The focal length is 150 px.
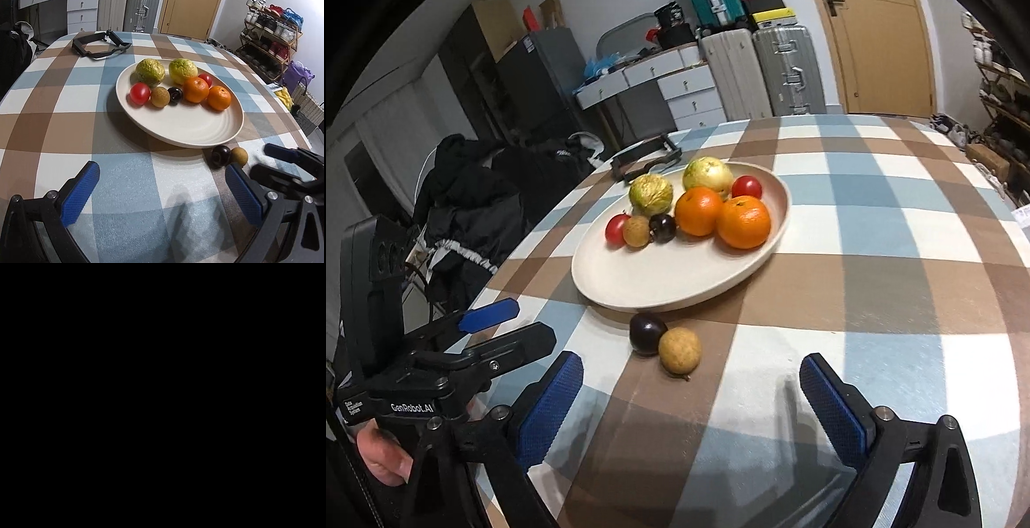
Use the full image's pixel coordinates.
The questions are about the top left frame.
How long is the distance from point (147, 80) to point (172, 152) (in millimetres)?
112

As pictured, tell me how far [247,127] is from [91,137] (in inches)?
9.50

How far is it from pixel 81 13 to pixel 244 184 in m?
1.80

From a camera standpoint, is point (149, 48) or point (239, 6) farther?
point (239, 6)

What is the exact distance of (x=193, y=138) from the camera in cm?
18.9

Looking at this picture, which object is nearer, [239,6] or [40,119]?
[40,119]

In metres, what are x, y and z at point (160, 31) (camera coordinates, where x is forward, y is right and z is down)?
(1.951, -0.019, -1.513)

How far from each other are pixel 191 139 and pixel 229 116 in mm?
89

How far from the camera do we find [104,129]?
0.17 meters

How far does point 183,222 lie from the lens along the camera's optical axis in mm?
126

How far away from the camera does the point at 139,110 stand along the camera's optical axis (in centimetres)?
20.0

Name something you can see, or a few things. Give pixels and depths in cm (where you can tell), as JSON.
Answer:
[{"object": "shoe rack", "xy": [272, 39], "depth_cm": 108.4}, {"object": "cream plate", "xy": [191, 132], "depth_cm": 19.7}, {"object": "wicker basket", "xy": [308, 107]}]

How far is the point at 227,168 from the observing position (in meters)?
0.11

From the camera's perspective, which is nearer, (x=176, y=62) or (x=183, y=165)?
(x=183, y=165)

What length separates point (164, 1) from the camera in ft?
5.02

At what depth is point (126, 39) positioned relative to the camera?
1.254 ft

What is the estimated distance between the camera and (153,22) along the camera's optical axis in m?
1.37

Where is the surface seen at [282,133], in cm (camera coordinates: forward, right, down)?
(25.2, 26.1, 1.0)
